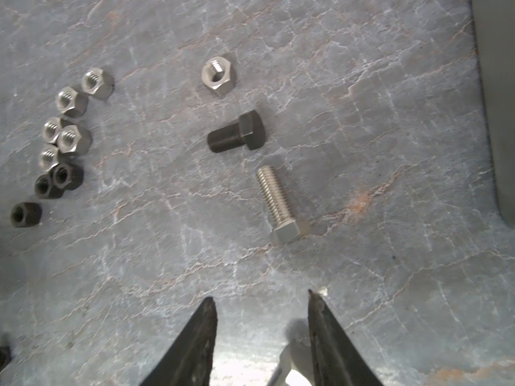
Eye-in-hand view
<question>If motion from the nuts @ (67, 133)'s position to the loose silver screw @ (281, 203)'s position continued one more equal step, would it end up to the left or right of the loose silver screw @ (281, 203)? Format: JSON</question>
<answer>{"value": "right"}</answer>
<question>Taking horizontal pixel position as a number rising toward the right, does the loose silver screw @ (281, 203) score lower than the nuts @ (67, 133)? Format: JSON</question>
<answer>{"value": "no"}</answer>
